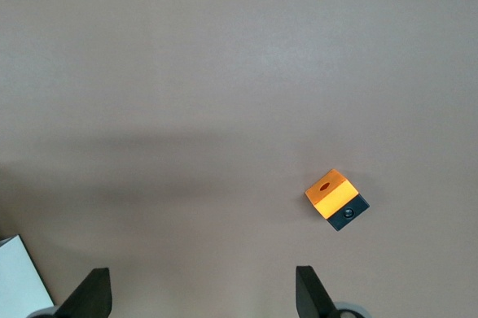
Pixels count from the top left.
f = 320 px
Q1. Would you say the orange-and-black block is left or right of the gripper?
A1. Right

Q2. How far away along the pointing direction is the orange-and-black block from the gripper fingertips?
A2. 0.365 m

